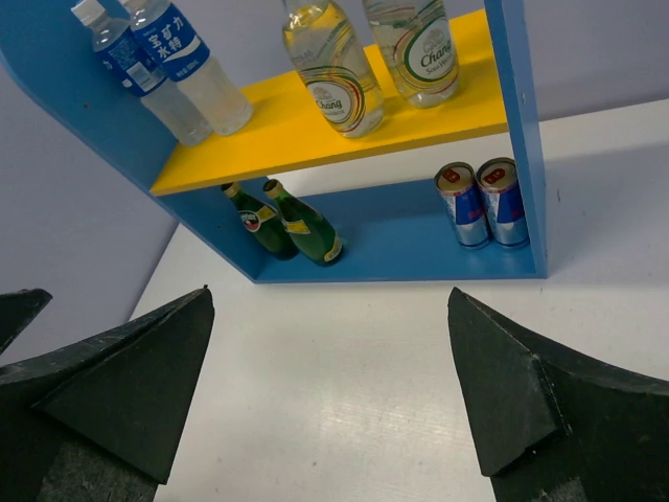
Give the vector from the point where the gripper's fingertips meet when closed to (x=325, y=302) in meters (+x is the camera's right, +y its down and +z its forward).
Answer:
(-0.024, 0.071, 0.536)

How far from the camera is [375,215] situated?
73.1cm

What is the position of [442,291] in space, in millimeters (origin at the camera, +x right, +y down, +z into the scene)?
(144, 62, 597)

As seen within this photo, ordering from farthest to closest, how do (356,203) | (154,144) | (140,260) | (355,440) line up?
(140,260) > (356,203) > (154,144) > (355,440)

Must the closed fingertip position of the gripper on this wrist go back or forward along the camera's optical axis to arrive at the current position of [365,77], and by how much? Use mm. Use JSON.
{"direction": "forward", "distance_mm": 240}

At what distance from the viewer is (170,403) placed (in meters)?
0.116

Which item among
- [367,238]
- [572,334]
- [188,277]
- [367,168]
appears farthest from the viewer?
[188,277]

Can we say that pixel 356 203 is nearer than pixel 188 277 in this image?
Yes

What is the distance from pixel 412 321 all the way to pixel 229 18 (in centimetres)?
58.2

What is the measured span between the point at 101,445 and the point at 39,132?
3.020 feet

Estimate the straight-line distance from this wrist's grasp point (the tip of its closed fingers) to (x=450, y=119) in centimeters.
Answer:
29.7

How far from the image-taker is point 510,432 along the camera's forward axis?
9.3 cm

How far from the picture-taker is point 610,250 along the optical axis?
1.701ft

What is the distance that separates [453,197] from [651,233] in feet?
0.827

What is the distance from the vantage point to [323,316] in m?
0.671

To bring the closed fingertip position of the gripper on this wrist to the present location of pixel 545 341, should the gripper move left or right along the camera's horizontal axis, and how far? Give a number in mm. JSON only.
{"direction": "right", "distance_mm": 52}

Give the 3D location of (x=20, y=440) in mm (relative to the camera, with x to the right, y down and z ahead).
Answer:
(-50, 30, 63)

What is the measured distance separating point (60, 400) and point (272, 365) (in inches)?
24.33

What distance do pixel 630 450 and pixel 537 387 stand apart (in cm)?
2.3

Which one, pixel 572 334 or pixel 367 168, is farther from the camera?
pixel 367 168

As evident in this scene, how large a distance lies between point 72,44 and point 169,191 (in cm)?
20.7

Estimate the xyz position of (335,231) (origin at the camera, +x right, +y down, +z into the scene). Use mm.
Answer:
(-13, -28, 689)

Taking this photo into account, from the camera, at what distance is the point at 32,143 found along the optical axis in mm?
771

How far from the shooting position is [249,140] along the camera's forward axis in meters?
0.538

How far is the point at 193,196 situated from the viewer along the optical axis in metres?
0.658

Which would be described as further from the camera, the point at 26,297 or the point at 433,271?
the point at 433,271

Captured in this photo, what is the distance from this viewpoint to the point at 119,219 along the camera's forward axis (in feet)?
3.016
